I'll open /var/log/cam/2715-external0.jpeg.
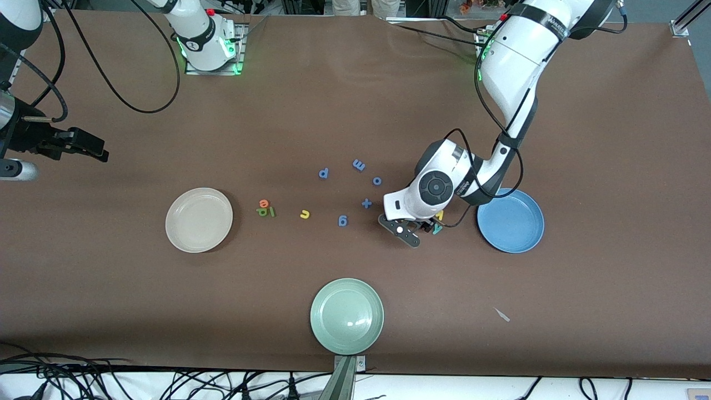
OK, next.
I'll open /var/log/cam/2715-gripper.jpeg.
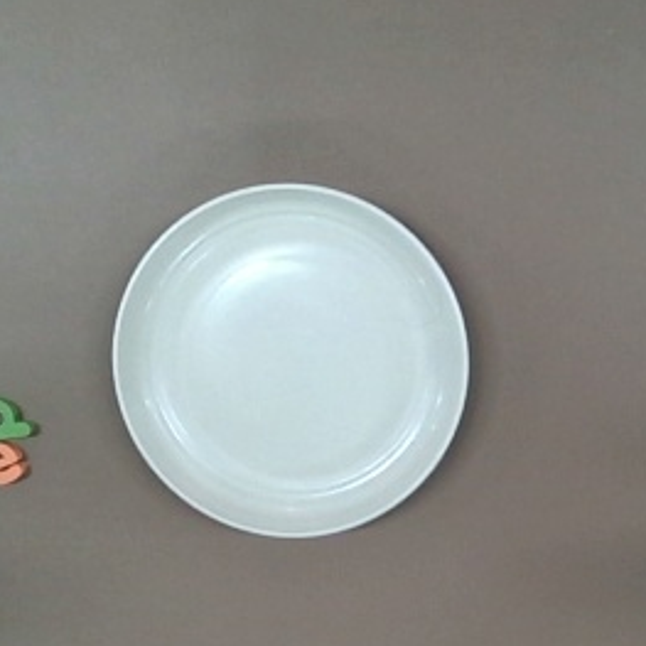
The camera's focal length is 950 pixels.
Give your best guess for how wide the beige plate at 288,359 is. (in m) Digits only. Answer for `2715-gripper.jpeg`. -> 0.202
